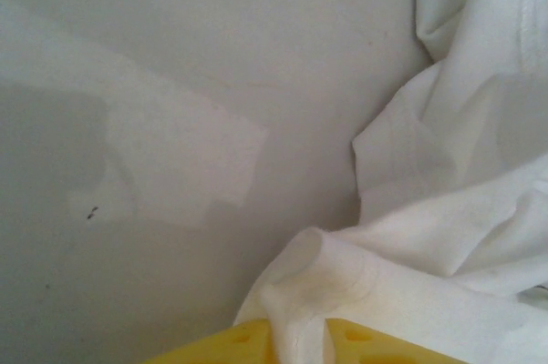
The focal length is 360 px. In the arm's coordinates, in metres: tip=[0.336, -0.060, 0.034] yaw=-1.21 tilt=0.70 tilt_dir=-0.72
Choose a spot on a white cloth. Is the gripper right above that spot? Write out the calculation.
White cloth: at (408, 288)
Where the gripper would land: (298, 336)
Error right in the image ~ 0.023 m
Error up in the image ~ 0.013 m
Image right, in the arm's axes = (cos(yaw), sin(yaw)) = (cos(-1.21), sin(-1.21)) = (0.353, -0.936)
Image up, in the arm's axes = (-sin(yaw), cos(yaw)) = (0.936, 0.353)
Move = error right * image right + error up * image up = 0.023 * (0.353, -0.936) + 0.013 * (0.936, 0.353) = (0.020, -0.017) m
New position = tip + move = (0.336, -0.060) + (0.020, -0.017) = (0.356, -0.077) m
Length of the move = sqrt(0.020**2 + (-0.017)**2) = 0.026 m
Lined up (within 0.02 m)? 0.026 >= 0.02, so no
